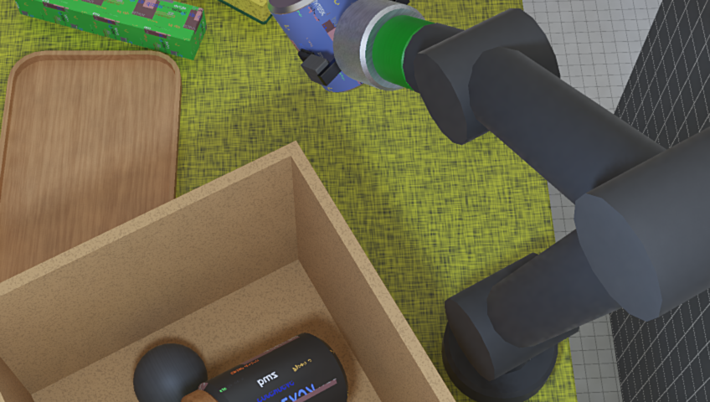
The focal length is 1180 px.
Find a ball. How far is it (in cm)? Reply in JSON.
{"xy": [168, 373], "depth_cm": 103.7}
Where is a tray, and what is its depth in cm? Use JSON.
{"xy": [84, 148], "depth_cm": 120.6}
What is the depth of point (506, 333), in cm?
96.6
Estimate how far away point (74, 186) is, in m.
1.19
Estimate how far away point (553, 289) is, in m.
0.82
